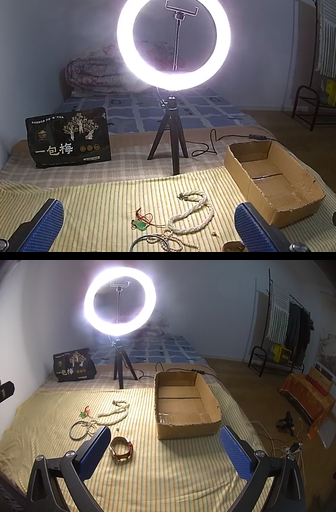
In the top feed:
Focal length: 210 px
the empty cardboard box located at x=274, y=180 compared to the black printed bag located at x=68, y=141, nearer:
the empty cardboard box
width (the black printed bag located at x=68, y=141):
150 mm
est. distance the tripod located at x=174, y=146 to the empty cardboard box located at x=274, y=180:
287 mm
